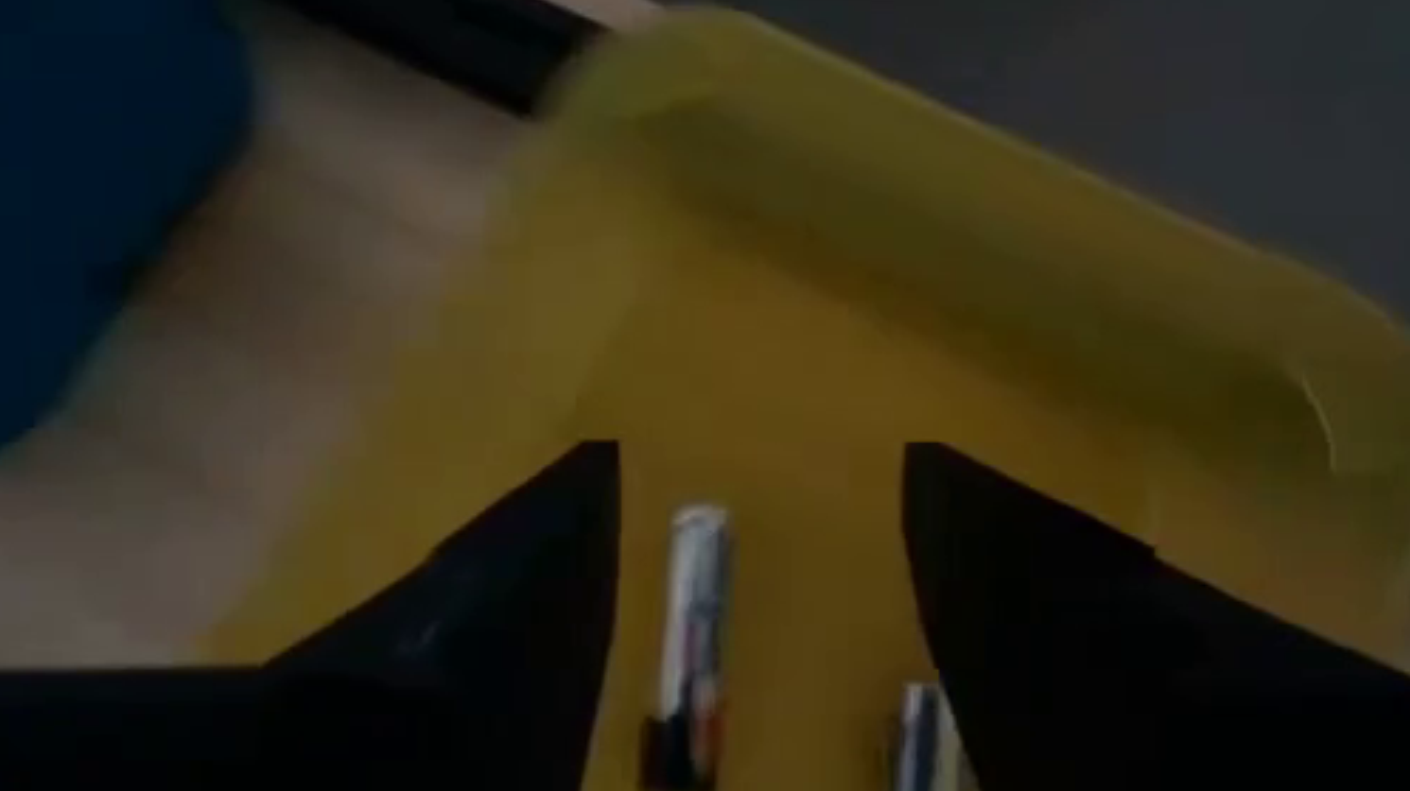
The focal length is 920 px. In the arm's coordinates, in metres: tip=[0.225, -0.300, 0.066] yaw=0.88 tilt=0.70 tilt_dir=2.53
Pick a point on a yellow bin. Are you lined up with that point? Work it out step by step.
Yellow bin: pixel (1005, 233)
Spot straight below the gripper: (757, 542)
Gap right in the image ≈ 0.041 m
Gap up in the image ≈ 0.044 m
Image right, in the arm's axes = (cos(yaw), sin(yaw)) = (cos(0.88), sin(0.88)) = (0.637, 0.771)
Image up, in the arm's axes = (-sin(yaw), cos(yaw)) = (-0.771, 0.637)
Move = gap right × image right + gap up × image up = 0.041 × (0.637, 0.771) + 0.044 × (-0.771, 0.637) = (-0.008, 0.060) m
Target = tip + move = (0.225, -0.300) + (-0.008, 0.060) = (0.217, -0.240) m
Length of the move = √((-0.008)² + 0.060²) = 0.061 m
Lined up (within 0.02 m)? 0.061 ≥ 0.02, so no
